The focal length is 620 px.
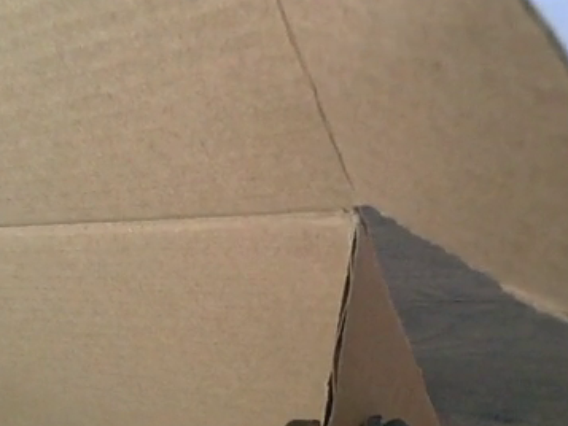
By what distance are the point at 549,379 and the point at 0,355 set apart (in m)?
0.26

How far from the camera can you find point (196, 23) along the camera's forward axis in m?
0.08

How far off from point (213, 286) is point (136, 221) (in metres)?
0.02

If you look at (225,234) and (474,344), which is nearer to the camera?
(225,234)

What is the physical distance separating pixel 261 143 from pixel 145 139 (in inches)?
0.78

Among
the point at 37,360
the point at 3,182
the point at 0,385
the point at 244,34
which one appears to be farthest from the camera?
the point at 0,385

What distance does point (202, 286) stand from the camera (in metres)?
0.12

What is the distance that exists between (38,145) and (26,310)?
0.07 meters

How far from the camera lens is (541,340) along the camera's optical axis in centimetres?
32.7

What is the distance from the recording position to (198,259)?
0.376ft

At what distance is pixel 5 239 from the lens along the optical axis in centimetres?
14.0

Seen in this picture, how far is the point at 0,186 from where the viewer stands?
124 millimetres

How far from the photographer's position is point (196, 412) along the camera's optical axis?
0.16 m

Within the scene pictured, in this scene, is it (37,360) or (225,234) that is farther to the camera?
(37,360)

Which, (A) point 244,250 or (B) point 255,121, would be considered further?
(A) point 244,250

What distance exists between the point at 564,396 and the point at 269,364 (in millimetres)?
232

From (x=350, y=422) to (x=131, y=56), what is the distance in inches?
2.28

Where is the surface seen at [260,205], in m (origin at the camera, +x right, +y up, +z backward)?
(-0.004, 0.001, -0.098)

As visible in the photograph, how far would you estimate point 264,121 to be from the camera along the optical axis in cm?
8.5

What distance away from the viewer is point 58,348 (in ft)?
0.56

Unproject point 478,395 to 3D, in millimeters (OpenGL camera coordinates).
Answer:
(104, -98, -322)

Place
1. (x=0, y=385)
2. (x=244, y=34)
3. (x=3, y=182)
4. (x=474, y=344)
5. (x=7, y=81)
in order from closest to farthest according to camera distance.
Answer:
(x=244, y=34)
(x=7, y=81)
(x=3, y=182)
(x=0, y=385)
(x=474, y=344)

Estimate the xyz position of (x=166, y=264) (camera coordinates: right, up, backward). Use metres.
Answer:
(-0.022, -0.010, -0.120)
